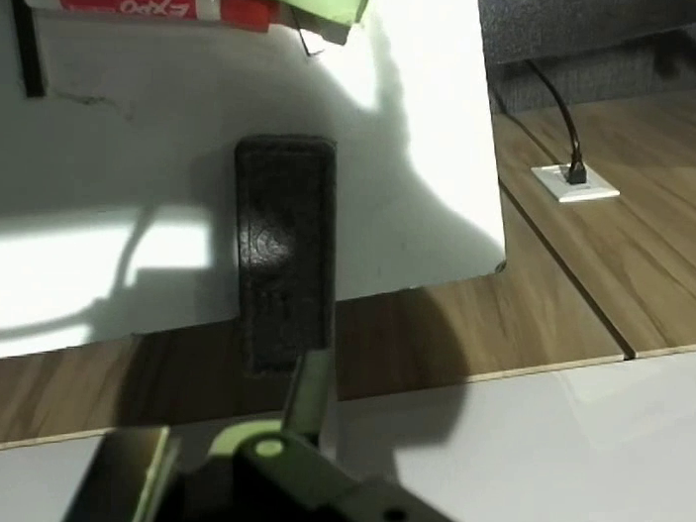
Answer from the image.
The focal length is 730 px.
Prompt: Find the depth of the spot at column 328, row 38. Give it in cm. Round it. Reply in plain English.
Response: The camera is separated from the spot at column 328, row 38 by 38 cm.

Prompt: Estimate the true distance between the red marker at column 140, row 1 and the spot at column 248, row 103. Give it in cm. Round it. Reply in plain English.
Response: From the red marker at column 140, row 1 to the spot at column 248, row 103 it is 7 cm.

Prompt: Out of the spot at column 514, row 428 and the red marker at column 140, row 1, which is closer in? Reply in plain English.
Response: The spot at column 514, row 428 and the red marker at column 140, row 1 differ in depth, and the closer of them is the red marker at column 140, row 1.

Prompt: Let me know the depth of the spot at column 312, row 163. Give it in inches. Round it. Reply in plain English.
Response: In camera coordinates, the spot at column 312, row 163 has a depth of 15 in.

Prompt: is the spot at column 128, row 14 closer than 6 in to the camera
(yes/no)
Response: no

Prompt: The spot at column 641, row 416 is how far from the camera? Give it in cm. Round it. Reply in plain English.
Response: The spot at column 641, row 416 sits 53 cm from the camera.

